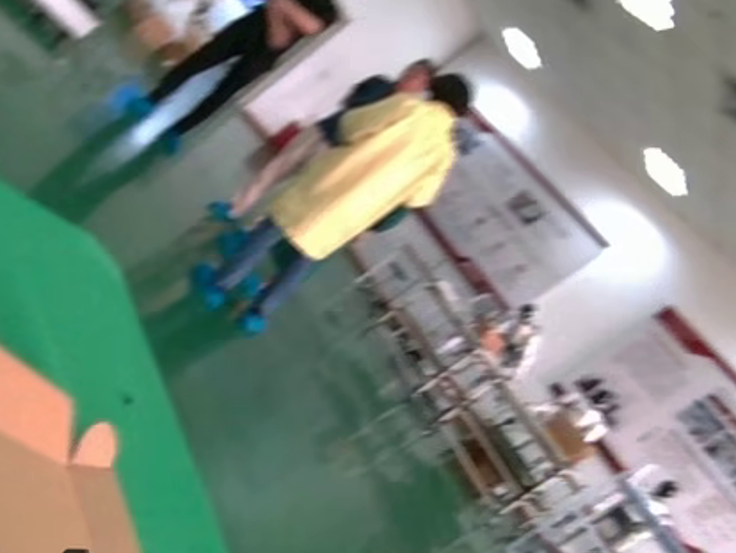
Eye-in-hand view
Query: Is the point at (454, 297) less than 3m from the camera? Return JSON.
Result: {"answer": false}
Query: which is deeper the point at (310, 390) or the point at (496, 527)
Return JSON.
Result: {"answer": "point at (496, 527)"}
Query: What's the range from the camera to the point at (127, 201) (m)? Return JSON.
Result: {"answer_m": 3.44}
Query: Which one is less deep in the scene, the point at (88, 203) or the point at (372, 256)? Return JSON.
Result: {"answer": "point at (88, 203)"}
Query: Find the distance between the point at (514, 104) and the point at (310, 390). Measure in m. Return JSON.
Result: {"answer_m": 4.20}
